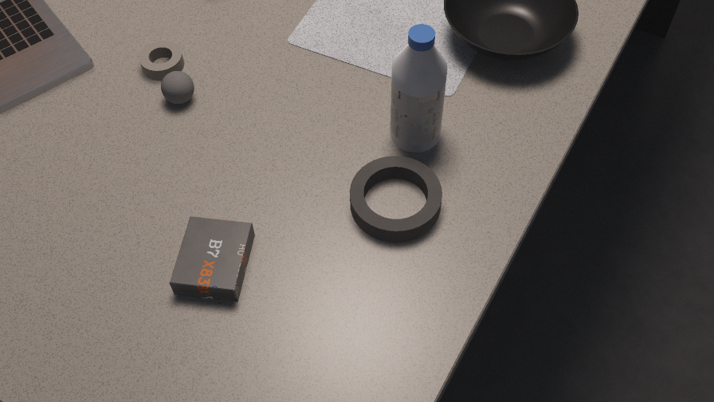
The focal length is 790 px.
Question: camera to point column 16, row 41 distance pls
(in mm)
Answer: 1108

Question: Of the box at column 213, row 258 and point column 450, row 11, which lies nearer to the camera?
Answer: box at column 213, row 258

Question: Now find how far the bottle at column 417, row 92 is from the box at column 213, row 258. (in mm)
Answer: 299

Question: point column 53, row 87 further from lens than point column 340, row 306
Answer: Yes

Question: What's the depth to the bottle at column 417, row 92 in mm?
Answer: 908

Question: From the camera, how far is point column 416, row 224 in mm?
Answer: 907

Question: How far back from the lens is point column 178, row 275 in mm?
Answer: 870

